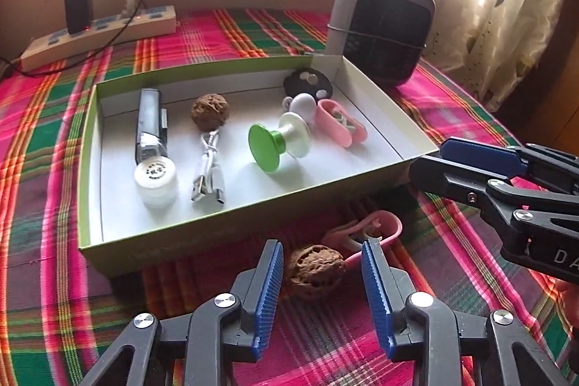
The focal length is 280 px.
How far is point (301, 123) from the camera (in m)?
0.181
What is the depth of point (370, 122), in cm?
26.0
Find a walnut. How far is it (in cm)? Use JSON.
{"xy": [315, 269], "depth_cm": 12.5}
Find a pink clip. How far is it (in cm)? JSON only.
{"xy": [333, 118], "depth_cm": 22.0}
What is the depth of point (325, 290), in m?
0.125
